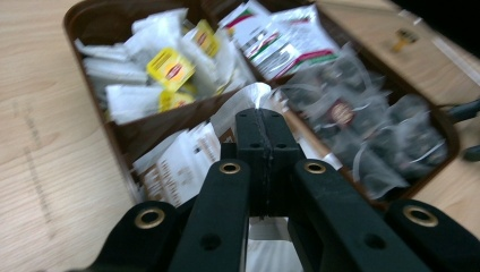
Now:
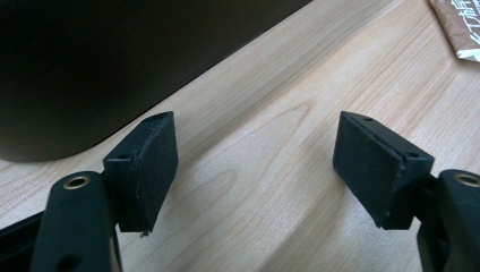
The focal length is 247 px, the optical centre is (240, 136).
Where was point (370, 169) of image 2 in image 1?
on the gripper
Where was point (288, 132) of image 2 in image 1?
out of view
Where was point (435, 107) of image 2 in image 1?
out of view
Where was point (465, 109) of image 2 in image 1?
out of view
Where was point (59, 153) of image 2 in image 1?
out of view
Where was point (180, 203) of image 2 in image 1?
out of view
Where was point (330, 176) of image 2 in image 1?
out of view
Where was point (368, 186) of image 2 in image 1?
on the gripper
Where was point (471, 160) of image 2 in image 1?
out of view
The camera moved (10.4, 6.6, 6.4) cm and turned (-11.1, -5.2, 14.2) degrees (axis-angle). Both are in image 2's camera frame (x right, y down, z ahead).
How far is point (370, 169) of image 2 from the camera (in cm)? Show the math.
Same point in image 1: it moves with the camera, so can't triangulate
Estimated depth ≈ 7.7 cm
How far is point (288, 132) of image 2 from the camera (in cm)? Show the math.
Same point in image 1: out of view, so can't triangulate
Estimated depth ≈ 11.0 cm
